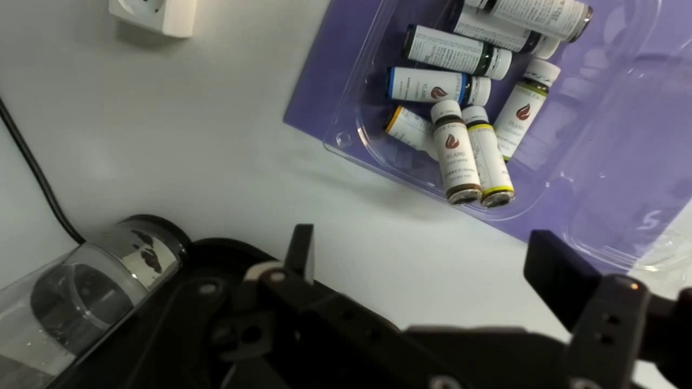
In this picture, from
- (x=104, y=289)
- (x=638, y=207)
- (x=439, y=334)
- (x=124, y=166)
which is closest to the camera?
(x=439, y=334)

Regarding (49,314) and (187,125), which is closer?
(49,314)

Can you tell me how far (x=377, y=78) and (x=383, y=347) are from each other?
0.891 ft

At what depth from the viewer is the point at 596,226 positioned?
334mm

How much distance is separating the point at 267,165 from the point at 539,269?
25.8 centimetres

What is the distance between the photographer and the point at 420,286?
37.6 cm

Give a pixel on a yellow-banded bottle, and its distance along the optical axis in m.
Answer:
(491,158), 0.280 m

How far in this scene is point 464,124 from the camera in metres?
0.290

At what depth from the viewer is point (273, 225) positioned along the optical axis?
376mm

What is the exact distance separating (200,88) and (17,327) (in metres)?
0.216

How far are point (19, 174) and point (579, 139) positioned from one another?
51.5 centimetres

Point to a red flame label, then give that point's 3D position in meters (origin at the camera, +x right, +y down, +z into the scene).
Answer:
(457, 154), at (0.075, -0.029, 0.274)

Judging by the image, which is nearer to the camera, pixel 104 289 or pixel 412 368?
pixel 412 368

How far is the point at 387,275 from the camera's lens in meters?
0.377

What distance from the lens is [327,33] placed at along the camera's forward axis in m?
0.315

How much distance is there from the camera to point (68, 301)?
0.285 metres

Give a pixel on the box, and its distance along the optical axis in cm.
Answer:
(367, 146), 33.9 cm

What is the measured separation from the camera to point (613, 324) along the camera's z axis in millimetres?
90

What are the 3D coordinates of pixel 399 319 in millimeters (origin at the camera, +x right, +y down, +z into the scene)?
(51, 122, 392)

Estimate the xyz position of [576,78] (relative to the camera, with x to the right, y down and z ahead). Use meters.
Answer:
(0.173, -0.090, 0.301)
